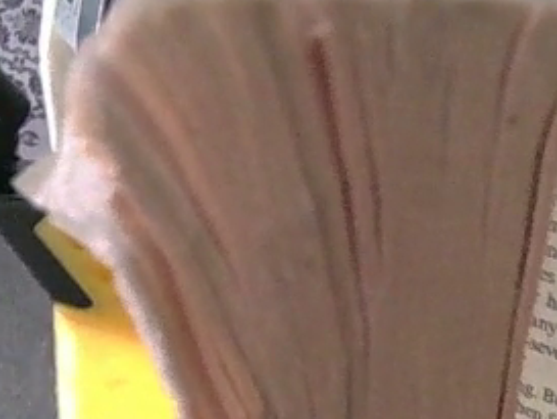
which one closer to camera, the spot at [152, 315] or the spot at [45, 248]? The nearer one is the spot at [152, 315].
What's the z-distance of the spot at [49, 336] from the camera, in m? 0.123 m or so.
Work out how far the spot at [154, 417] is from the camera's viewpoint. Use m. 0.121 m, roughly.
